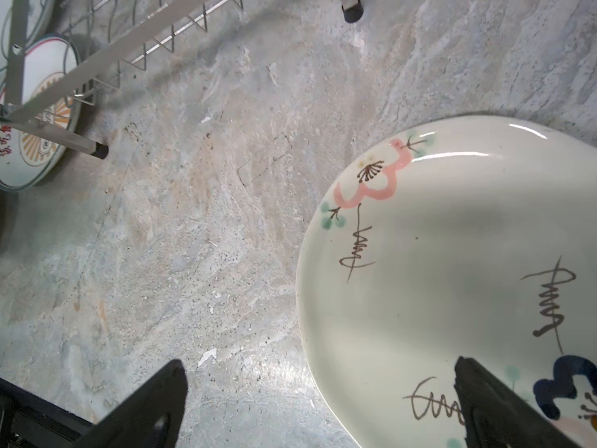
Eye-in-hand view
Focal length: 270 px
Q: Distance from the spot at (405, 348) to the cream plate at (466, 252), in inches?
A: 2.7in
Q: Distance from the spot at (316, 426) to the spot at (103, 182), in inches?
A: 12.7in
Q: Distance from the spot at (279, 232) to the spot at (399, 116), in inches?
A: 4.9in
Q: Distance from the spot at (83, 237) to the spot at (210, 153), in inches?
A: 7.4in
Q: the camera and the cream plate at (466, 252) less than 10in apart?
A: yes
